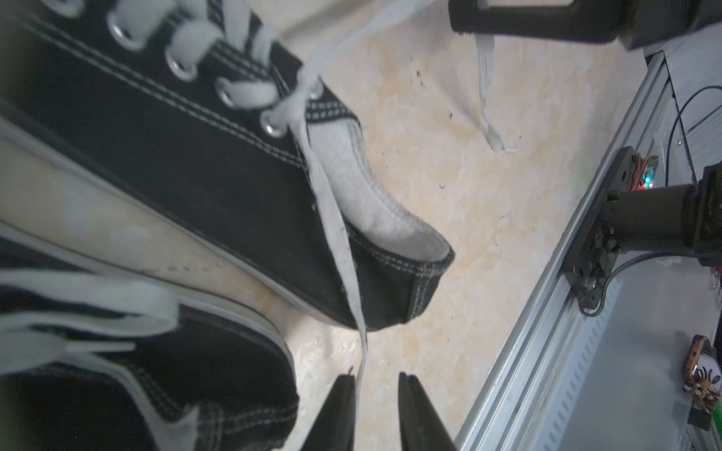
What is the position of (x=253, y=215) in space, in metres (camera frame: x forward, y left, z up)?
(0.100, 0.046, 0.008)

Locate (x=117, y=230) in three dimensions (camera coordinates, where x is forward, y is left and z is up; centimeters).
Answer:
(10.1, 10.1, 0.3)

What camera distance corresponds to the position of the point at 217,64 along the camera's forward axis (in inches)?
3.38

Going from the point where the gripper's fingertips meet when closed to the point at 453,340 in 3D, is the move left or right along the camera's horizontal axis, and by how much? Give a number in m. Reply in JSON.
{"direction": "right", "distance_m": 0.063}

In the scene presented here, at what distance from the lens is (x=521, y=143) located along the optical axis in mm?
224

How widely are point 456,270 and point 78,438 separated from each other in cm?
19.8

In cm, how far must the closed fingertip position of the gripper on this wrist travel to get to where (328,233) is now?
5.6

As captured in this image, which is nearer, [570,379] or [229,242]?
[229,242]

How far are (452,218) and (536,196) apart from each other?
0.11 metres

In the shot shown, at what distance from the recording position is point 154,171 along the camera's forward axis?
0.09m

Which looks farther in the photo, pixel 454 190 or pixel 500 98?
pixel 500 98

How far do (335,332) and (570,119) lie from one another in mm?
306

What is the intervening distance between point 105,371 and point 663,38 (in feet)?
0.73

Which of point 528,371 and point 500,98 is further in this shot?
point 528,371

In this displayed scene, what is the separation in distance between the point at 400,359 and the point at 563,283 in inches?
7.90

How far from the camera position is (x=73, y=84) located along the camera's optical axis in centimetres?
7.4

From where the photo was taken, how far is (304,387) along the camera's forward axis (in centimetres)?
13.6

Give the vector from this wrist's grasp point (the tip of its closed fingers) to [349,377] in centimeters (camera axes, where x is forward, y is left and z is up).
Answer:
(-0.7, 0.7, 0.5)

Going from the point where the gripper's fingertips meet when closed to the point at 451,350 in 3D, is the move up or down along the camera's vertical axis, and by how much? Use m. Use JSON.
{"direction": "down", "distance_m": 0.028}

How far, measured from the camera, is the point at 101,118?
0.08 m

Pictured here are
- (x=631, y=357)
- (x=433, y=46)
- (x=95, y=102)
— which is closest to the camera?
(x=95, y=102)

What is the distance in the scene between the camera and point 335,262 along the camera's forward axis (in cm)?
11.1

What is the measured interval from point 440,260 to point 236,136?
0.09 metres

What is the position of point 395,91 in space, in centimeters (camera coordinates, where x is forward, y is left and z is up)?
(16.1, -1.7, 8.8)

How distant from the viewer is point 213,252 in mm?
117

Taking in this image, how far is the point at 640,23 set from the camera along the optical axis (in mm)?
94

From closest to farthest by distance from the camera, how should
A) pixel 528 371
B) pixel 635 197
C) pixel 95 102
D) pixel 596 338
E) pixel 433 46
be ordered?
1. pixel 95 102
2. pixel 433 46
3. pixel 528 371
4. pixel 635 197
5. pixel 596 338
